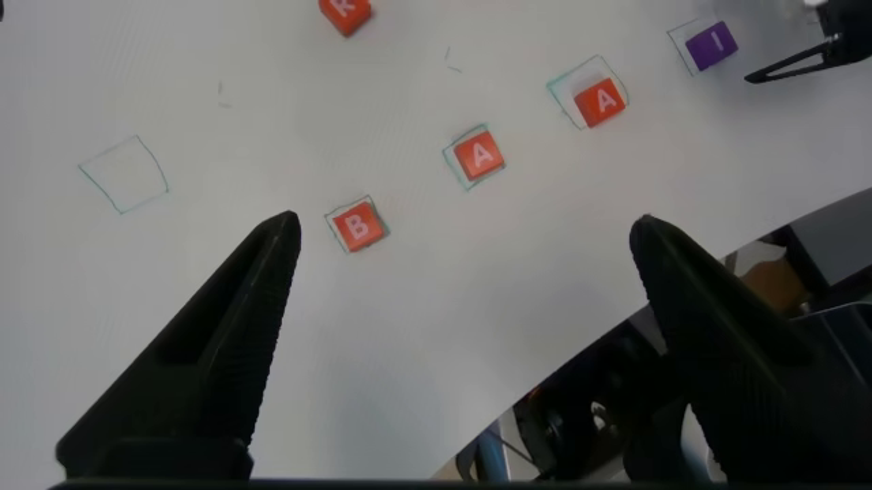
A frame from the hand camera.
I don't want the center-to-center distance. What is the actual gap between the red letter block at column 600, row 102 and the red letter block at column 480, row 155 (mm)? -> 83 mm
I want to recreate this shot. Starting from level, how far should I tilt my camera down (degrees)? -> 83 deg
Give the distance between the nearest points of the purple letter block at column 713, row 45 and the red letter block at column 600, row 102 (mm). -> 85 mm
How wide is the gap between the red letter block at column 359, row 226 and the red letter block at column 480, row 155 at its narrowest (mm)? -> 78 mm
